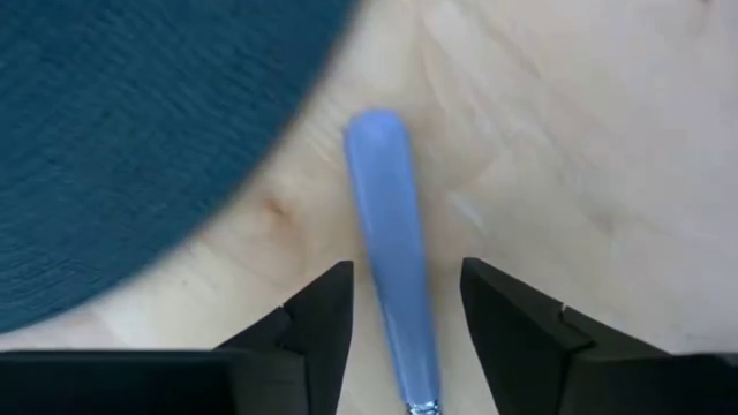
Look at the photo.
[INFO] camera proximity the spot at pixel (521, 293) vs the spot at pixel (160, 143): The spot at pixel (521, 293)
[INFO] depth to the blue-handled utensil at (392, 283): 11 cm
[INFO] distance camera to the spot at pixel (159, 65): 11 cm
